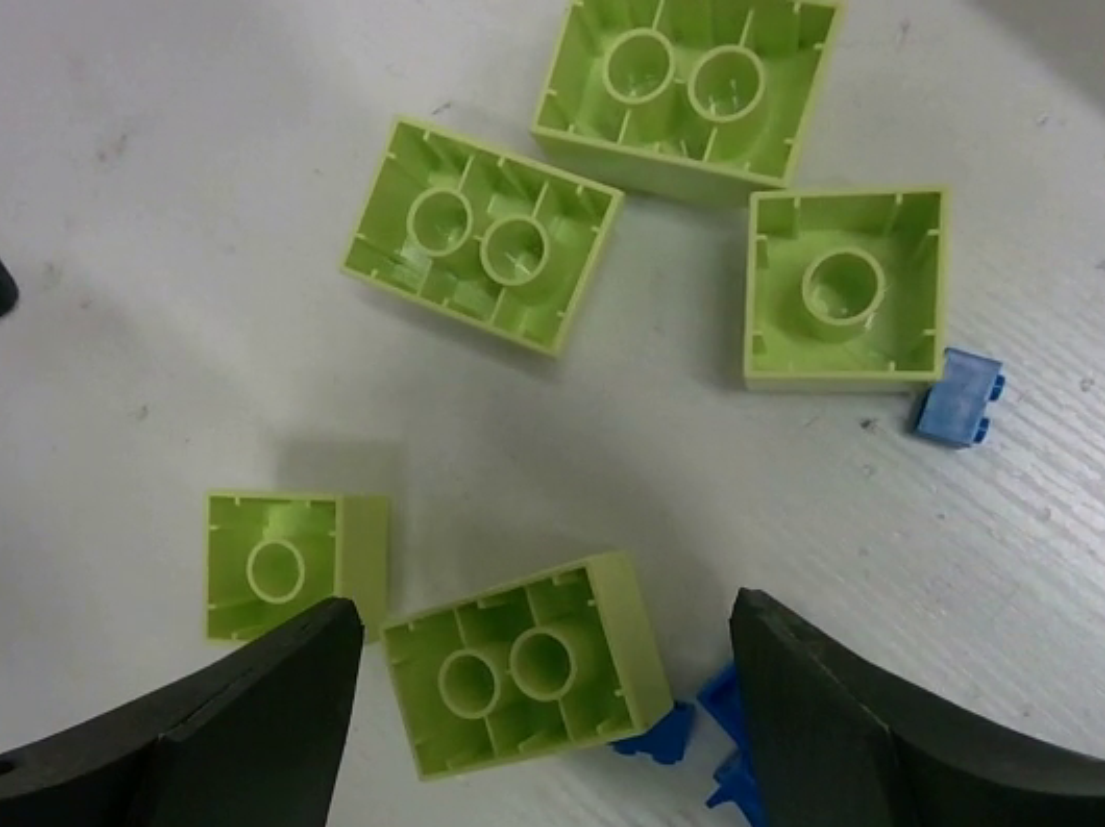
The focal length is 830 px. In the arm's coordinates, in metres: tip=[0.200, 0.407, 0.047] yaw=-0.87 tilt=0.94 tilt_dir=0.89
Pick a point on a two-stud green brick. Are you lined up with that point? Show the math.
Two-stud green brick: pixel (520, 667)
Where the gripper would land if lowered straight down: (544, 612)
Error right in the picture ≈ -0.005 m
Error up in the picture ≈ -0.010 m
Picture right, in the arm's axes = (cos(yaw), sin(yaw)) = (cos(-0.87), sin(-0.87)) = (0.645, -0.764)
Picture up, in the arm's axes = (-sin(yaw), cos(yaw)) = (0.764, 0.645)
Move = error right · picture right + error up · picture up = -0.005 · (0.645, -0.764) + (-0.010) · (0.764, 0.645) = (-0.011, -0.003) m
Target = tip + move = (0.200, 0.407) + (-0.011, -0.003) = (0.189, 0.404) m
Length of the move = √((-0.011)² + (-0.003)²) = 0.011 m
Lined up (within 0.02 m)? 0.011 < 0.02, so yes
